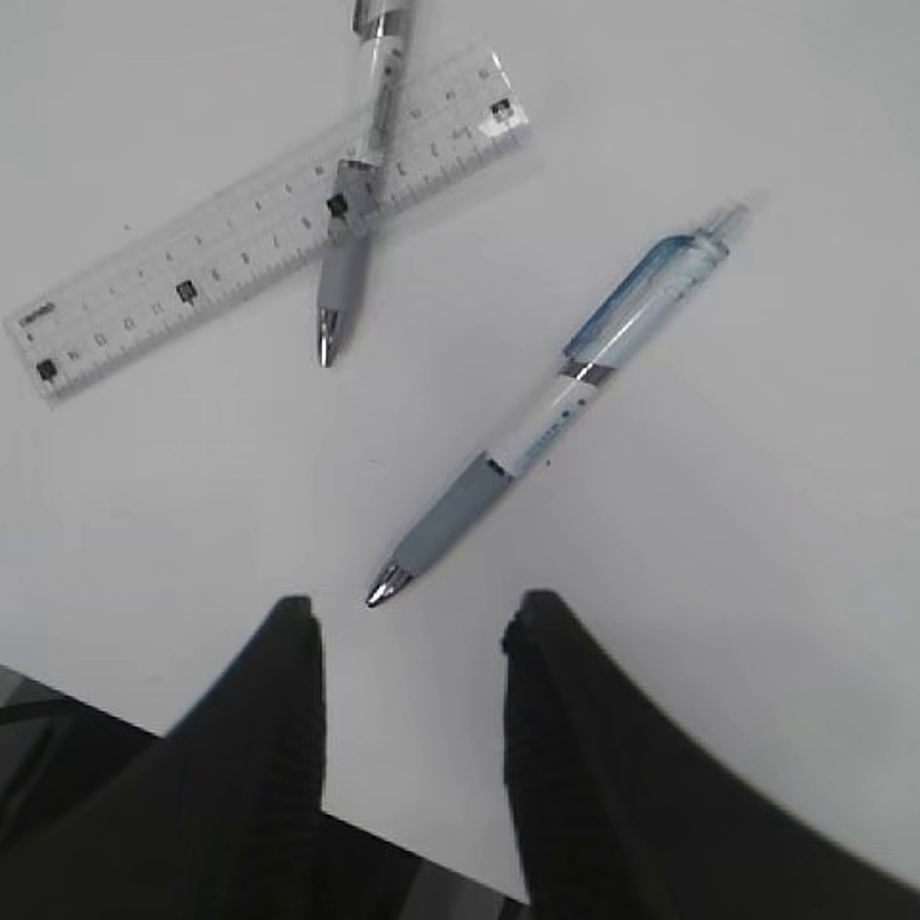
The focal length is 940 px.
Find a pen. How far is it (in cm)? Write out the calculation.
Location: (687, 259)
Edges: (366, 600), (733, 205)
Apparent size = √((733 − 366)² + (600 − 205)²) = 539 px
True size ≈ 14.9 cm
Distance from the camera = focal length × true size ÷ apparent size = 940 × 14.9 ÷ 539 = 26.0 cm
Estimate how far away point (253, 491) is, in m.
0.275
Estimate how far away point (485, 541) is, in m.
0.270
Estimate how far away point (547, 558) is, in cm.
26.9
